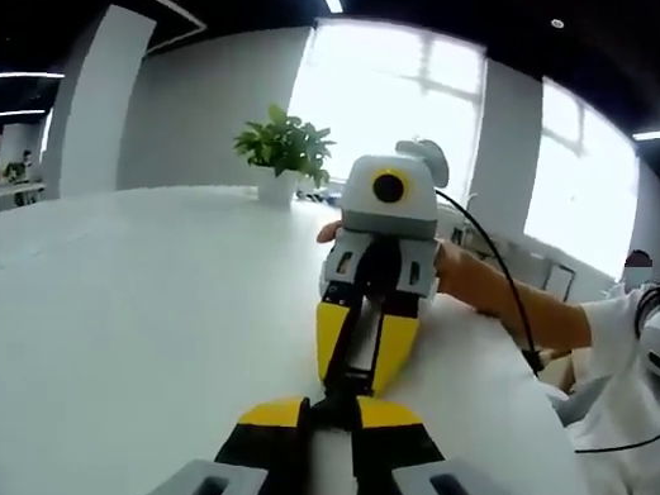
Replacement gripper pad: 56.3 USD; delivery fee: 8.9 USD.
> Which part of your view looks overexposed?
The bright windows
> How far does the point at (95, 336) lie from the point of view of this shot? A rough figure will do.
From the lens, the point at (95, 336) is about 0.1m away.
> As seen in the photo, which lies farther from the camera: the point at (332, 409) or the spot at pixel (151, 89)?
Seen from the camera, of the point at (332, 409) and the spot at pixel (151, 89) the further one is the spot at pixel (151, 89).
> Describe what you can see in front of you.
A person's hand holds a grey gripper device with yellow and black fingers over a white surface, with its tips close to my own gripper's fingers. A green plant in a white pot stands further back. Behind it are grey walls, large bright windows and a dark ceiling.
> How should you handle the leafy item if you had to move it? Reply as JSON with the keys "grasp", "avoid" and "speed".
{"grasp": "the sides of the pot", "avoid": "pulling or crushing the leaves", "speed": "slow, keeping it upright"}
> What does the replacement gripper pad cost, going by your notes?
56.3 USD
